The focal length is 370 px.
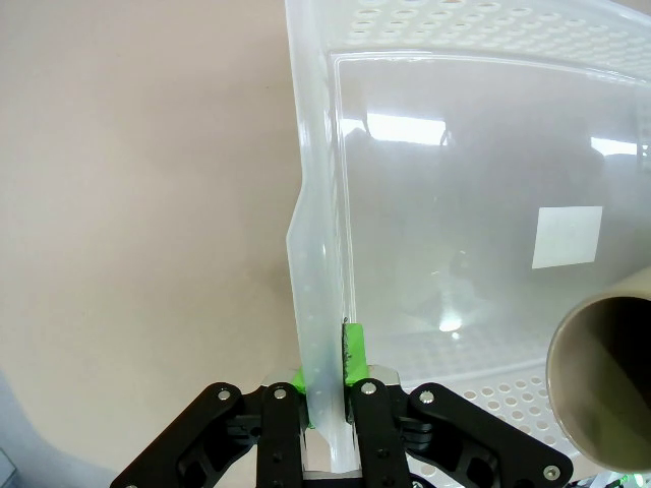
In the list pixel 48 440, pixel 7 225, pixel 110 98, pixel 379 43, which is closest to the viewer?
pixel 379 43

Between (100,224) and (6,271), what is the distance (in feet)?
0.483

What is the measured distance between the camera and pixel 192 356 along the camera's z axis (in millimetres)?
248

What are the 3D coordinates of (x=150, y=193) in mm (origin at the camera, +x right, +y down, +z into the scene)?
(-108, -34, 209)

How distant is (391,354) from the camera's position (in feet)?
0.782

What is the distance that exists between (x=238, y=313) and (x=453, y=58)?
0.664 ft

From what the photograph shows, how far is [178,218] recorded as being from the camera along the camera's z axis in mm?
212

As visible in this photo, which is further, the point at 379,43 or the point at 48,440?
the point at 48,440

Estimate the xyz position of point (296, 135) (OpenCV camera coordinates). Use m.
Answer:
(-0.015, -0.061, 0.190)

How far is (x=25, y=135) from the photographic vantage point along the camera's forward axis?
0.203 m

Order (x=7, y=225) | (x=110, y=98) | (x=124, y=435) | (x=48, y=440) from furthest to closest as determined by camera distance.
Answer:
(x=48, y=440) > (x=124, y=435) > (x=7, y=225) > (x=110, y=98)

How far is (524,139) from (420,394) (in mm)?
171

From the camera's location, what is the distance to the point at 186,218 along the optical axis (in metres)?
0.212

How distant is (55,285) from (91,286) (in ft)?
0.144

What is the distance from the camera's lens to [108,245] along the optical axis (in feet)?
0.737

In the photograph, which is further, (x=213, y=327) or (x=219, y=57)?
(x=213, y=327)

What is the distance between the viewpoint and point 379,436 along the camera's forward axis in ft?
0.271

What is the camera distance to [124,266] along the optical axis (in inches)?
9.01

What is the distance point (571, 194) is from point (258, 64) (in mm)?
210

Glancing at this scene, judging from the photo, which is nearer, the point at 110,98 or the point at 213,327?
the point at 110,98

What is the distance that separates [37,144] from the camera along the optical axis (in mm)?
205

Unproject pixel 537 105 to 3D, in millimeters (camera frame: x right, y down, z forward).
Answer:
(128, -87, 185)

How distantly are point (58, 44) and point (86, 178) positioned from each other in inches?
4.06
